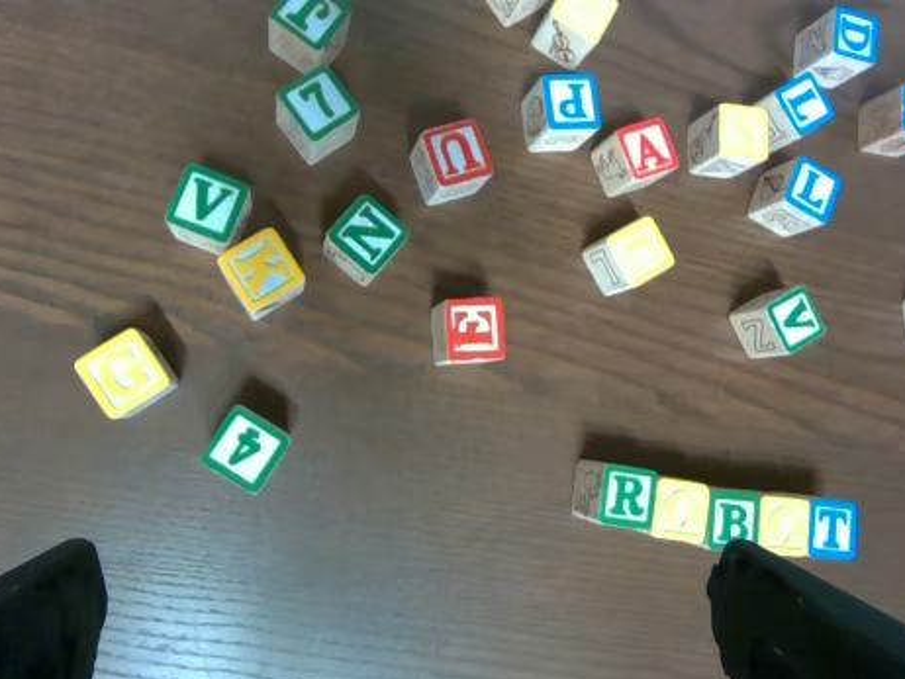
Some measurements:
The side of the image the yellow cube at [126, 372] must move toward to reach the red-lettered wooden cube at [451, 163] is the right.
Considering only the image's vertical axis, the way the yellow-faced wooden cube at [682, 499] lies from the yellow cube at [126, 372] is down.
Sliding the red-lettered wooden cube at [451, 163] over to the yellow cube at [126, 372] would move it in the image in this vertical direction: down.
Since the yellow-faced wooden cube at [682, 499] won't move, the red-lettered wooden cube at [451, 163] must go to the right in the image to meet it.
